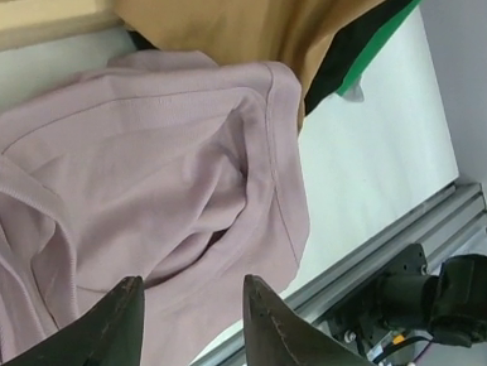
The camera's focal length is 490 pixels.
* **the black garment @ (360, 35) sideways distance from gripper:** Right 15.8cm
* **distance from camera to the black garment @ (360, 35):** 46.4cm
